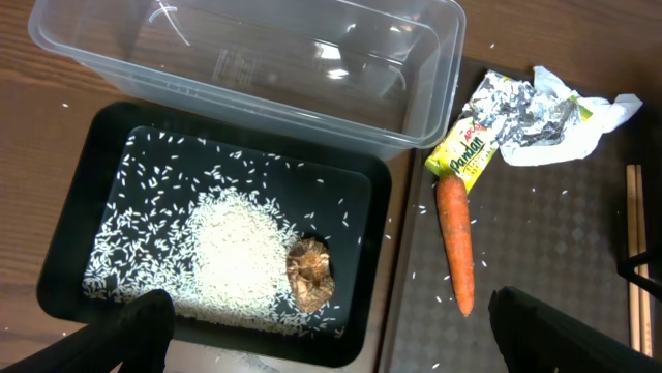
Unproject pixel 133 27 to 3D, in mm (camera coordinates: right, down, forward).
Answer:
(-205, -163, 341)

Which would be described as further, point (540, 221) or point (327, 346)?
point (540, 221)

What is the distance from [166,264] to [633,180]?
1.647ft

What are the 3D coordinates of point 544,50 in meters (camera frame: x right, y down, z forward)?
(0.247, -0.160, 0.390)

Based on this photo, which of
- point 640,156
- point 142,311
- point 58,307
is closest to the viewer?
point 142,311

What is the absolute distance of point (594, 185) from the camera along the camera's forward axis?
366 mm

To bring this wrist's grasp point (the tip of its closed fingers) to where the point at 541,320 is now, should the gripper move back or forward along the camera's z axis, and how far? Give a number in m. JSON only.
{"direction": "back", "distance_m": 0.022}

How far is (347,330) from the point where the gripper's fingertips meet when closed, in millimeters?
243

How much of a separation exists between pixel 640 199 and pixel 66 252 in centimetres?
57.6

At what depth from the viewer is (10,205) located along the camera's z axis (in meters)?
0.312

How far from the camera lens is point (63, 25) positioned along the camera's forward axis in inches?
10.14

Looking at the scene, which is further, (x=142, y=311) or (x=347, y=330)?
(x=347, y=330)

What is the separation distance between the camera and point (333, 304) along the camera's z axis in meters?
0.321

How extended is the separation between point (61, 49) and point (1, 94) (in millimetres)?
155

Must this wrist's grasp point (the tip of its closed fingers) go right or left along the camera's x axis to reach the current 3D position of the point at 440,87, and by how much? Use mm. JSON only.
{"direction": "right", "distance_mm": 89}

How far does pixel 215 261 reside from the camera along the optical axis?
0.317 meters

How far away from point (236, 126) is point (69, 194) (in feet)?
0.488

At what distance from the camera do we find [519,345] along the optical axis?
0.083 metres

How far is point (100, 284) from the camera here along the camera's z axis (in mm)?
305

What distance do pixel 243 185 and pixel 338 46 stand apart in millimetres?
180

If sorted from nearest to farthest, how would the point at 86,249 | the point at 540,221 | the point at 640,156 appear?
the point at 86,249, the point at 540,221, the point at 640,156

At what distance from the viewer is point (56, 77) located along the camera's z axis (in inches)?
13.15

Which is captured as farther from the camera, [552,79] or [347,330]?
[552,79]

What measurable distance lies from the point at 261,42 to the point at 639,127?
43.9 centimetres

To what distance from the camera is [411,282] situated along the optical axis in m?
0.331

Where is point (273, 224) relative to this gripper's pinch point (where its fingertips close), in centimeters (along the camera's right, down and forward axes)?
(-5.7, 0.3, 23.2)

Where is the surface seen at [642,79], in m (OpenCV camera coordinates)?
(0.368, -0.128, 0.396)
